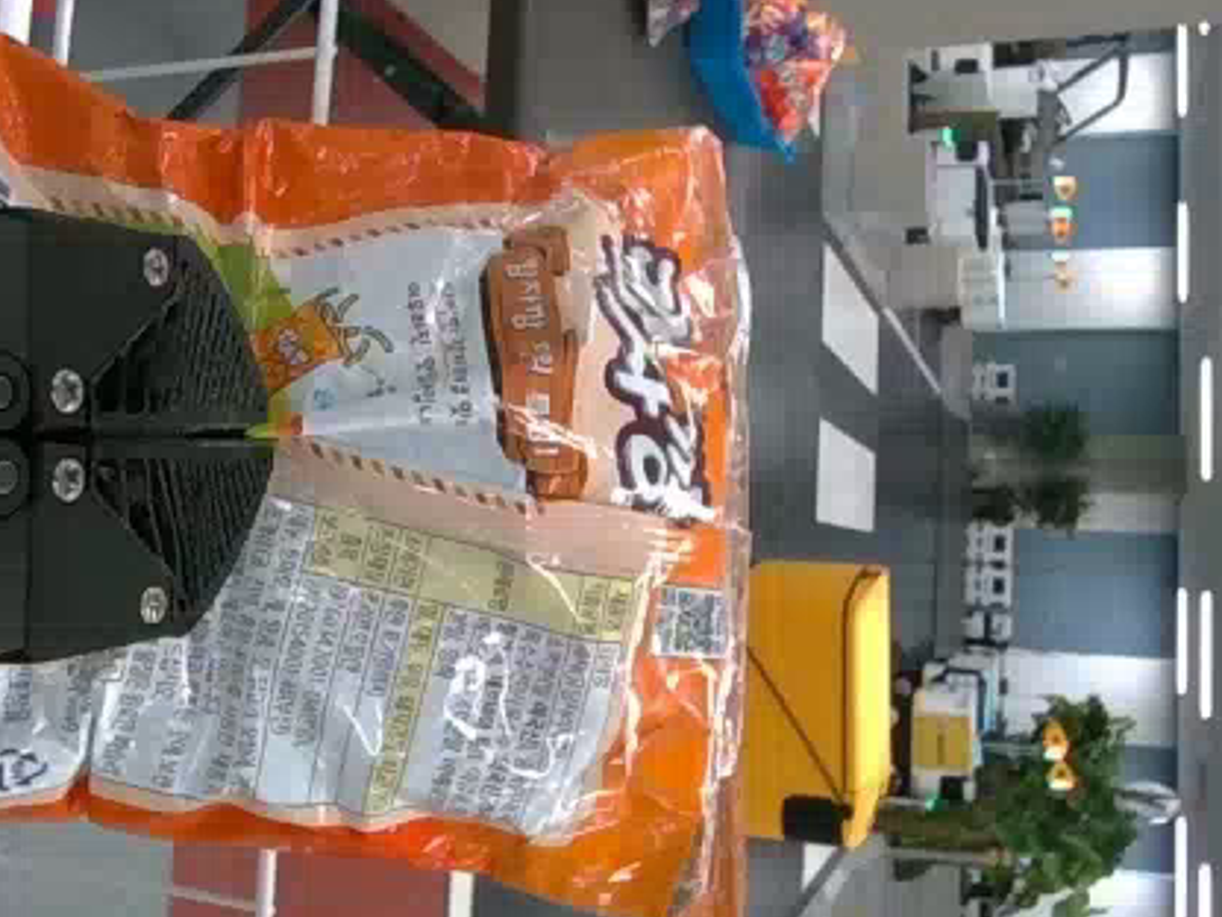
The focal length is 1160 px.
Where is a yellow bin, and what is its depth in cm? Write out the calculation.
Location: (815, 742)
Edges: (816, 562), (816, 839)
Apparent size = 839 - 562 = 277 px
Actual size ≈ 74.5 cm
Depth = focal length · actual size / apparent size = 1160 · 74.5 / 277 = 312.0 cm
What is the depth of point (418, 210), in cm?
19.7
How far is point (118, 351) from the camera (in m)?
0.135
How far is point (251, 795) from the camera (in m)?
0.181
